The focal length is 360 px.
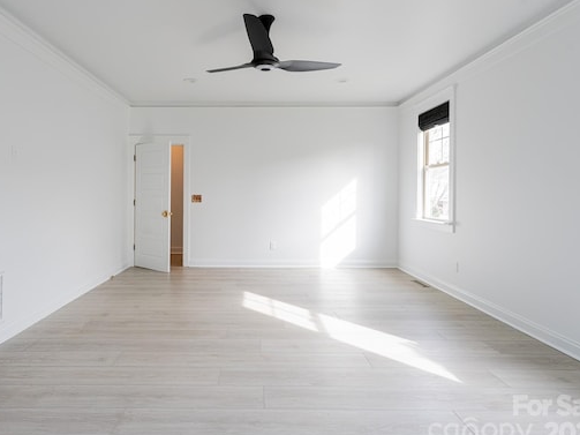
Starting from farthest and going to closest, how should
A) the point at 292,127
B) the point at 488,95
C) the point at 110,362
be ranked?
the point at 292,127, the point at 488,95, the point at 110,362

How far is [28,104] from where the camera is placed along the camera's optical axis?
9.87ft

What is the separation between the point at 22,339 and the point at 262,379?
2.02 metres

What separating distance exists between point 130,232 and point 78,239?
163cm

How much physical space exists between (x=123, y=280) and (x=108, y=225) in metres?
0.80

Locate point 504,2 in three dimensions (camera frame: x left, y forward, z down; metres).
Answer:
(-1.61, 2.84, -1.62)

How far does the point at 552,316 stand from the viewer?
300cm

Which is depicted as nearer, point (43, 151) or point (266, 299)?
point (43, 151)

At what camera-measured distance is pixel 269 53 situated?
3.02 m

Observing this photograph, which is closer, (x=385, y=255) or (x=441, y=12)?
(x=441, y=12)

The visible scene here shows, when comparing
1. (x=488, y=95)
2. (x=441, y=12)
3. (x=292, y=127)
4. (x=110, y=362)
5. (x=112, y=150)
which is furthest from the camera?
(x=292, y=127)

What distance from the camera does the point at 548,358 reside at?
277 cm

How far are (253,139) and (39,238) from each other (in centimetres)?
344

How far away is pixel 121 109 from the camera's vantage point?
17.3 ft

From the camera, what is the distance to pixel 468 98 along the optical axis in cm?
411

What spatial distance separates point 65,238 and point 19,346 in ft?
4.36

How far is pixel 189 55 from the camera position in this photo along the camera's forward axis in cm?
372

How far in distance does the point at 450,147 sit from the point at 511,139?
39.8 inches

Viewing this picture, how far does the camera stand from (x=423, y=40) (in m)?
3.51

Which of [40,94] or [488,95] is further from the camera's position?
[488,95]

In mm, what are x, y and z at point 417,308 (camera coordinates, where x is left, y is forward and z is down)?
(-1321, 3863, 949)

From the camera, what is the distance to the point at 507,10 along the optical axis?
9.71 feet

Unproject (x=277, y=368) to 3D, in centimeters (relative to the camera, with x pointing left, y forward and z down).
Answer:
(9, 243, 102)
